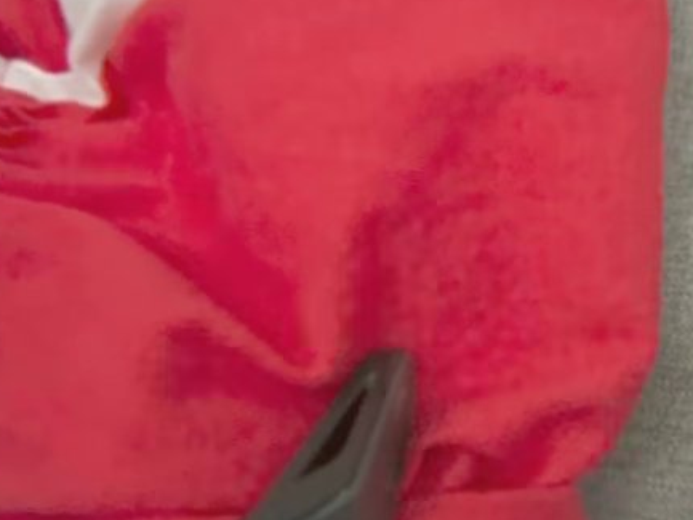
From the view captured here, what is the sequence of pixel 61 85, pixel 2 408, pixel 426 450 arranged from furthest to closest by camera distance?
pixel 61 85 → pixel 2 408 → pixel 426 450

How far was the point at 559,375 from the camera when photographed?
101mm

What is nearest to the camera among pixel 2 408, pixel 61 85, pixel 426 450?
pixel 426 450

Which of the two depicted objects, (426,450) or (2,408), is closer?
(426,450)

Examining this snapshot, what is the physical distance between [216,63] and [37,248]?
39 millimetres

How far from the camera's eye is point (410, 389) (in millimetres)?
103

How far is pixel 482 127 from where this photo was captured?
0.362 ft

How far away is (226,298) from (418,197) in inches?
1.27

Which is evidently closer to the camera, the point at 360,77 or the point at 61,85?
the point at 360,77

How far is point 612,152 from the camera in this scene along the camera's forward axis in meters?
0.104

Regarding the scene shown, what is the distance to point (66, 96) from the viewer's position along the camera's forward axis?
14.6 centimetres

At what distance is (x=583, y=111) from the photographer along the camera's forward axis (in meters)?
0.107

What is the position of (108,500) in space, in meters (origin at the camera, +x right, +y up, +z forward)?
(-0.031, -0.033, 0.115)

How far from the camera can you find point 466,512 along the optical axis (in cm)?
9.9

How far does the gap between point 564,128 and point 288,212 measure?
0.040 metres

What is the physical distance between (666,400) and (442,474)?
1.44 inches

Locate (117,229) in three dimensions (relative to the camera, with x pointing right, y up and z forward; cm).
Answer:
(-3.3, 0.4, 12.9)

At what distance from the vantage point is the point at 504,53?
0.359 ft

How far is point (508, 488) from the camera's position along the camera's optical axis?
10.0 centimetres

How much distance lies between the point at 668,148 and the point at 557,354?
4.5 centimetres

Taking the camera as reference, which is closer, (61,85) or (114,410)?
(114,410)

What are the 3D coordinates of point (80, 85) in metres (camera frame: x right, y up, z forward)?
(-0.042, 0.028, 0.145)
